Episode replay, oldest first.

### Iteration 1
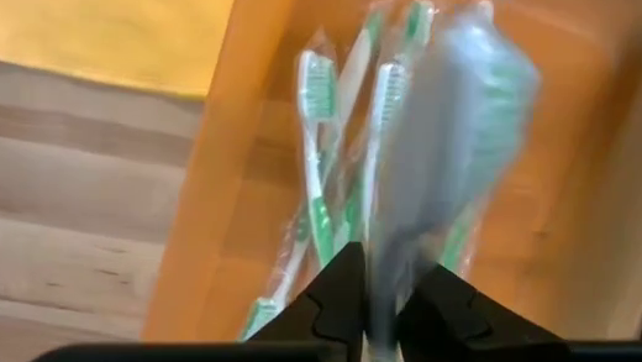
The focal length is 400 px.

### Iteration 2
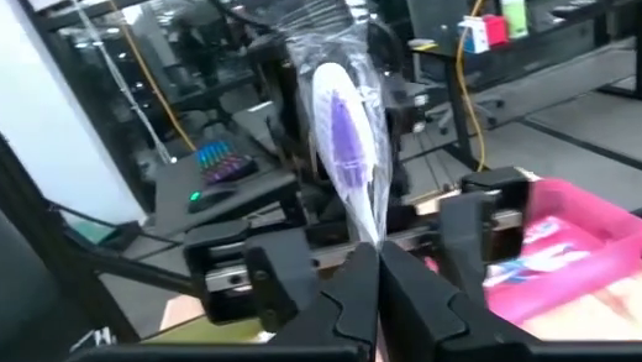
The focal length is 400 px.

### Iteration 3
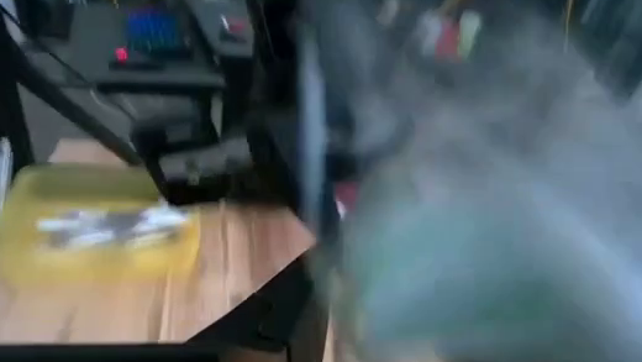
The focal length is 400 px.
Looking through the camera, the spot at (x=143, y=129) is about 20.2cm away.
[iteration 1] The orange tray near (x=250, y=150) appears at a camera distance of 20.8cm.
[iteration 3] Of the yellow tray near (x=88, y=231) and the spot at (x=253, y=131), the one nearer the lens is the spot at (x=253, y=131).
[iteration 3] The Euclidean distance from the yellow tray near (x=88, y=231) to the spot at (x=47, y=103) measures 19.4cm.
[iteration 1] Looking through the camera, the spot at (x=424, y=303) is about 7.3cm away.
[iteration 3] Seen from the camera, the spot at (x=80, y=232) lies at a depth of 60.9cm.
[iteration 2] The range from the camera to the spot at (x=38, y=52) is 309.0cm.
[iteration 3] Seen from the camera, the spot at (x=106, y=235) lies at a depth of 61.1cm.
